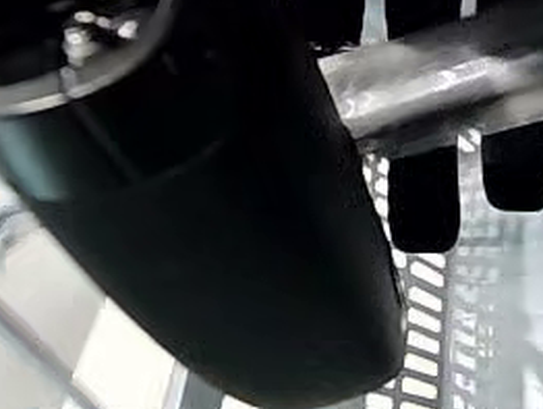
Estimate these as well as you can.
camera range to pixel (x=440, y=96) (mm) = 94
depth at pixel (x=150, y=181) (mm) = 52
measured distance pixel (x=164, y=339) to pixel (x=440, y=96) (mm) = 53
range to pixel (x=59, y=75) (mm) = 48
pixel (x=510, y=75) depth (from camera) (mm) = 88
distance between pixel (x=446, y=335) and pixel (x=510, y=75) (mm) = 292
